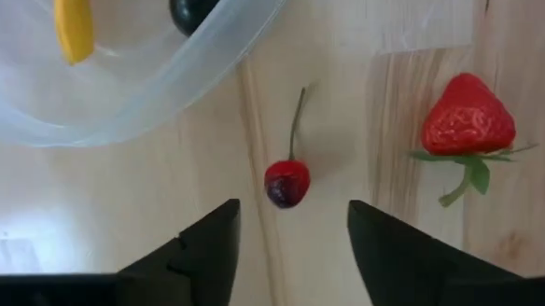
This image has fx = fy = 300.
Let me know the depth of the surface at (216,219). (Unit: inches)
The depth is 3.4 inches.
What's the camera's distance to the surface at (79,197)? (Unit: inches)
The surface at (79,197) sits about 6.5 inches away.
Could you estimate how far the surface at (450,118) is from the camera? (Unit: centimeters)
11.3 centimeters or so.
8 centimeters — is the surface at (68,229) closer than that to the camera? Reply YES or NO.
NO
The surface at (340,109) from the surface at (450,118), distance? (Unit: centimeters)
Close to 4.4 centimeters.
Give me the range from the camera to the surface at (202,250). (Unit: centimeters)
Depth: 6.6 centimeters.
